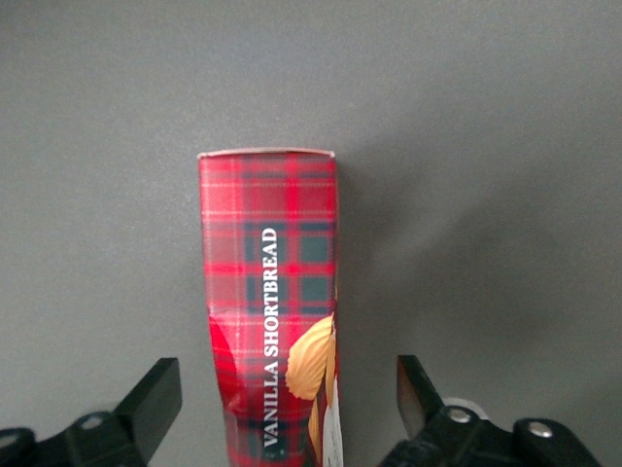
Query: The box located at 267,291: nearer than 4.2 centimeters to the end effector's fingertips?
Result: No.
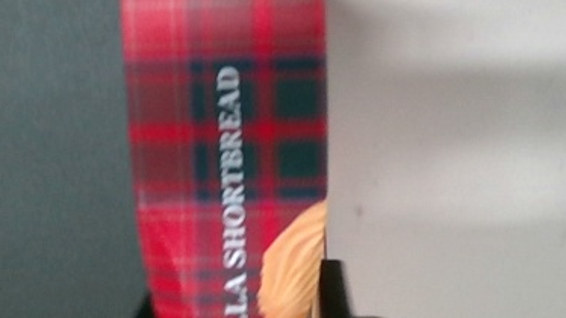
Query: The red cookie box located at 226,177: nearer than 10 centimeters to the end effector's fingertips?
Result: Yes.
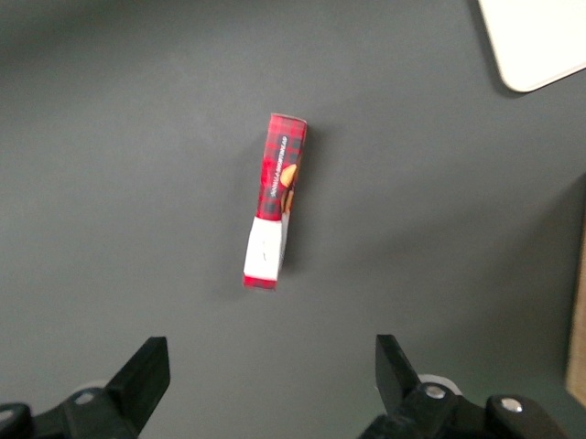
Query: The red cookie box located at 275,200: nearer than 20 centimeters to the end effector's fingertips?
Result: No.
